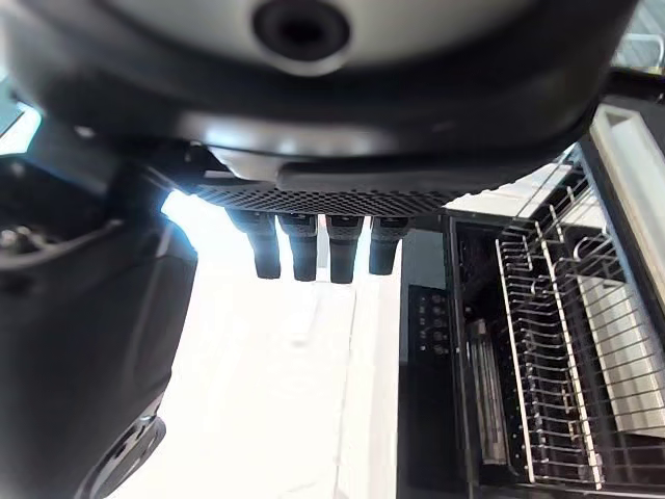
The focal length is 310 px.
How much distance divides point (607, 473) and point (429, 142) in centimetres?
64.1

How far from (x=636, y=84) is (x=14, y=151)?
57.1cm

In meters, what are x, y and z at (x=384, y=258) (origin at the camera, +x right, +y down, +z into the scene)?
(0.027, -0.001, 0.160)

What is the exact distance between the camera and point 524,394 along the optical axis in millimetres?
524

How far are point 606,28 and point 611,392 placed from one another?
2.220ft

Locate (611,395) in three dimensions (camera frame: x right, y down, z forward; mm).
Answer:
(455, 218, 507)

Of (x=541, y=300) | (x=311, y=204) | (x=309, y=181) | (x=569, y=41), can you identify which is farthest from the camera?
(x=541, y=300)

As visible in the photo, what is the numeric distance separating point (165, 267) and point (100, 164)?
0.073 ft

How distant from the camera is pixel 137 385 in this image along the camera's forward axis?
0.220 ft

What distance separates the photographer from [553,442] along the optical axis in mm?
490

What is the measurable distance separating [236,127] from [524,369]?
634 millimetres

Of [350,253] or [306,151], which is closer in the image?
[306,151]

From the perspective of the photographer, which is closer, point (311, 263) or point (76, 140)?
point (76, 140)

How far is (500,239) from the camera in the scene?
63.8 cm

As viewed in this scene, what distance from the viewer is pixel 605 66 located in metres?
0.05

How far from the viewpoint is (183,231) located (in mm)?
72

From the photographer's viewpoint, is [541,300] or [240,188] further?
[541,300]

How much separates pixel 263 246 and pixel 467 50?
0.14 metres

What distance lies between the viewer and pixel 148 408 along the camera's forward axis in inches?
2.89

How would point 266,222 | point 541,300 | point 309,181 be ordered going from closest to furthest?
point 309,181 → point 266,222 → point 541,300

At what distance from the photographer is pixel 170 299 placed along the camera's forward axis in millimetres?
70

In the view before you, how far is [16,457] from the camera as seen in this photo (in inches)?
1.95

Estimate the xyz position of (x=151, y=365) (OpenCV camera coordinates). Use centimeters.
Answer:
(-4.0, 2.3, 7.0)
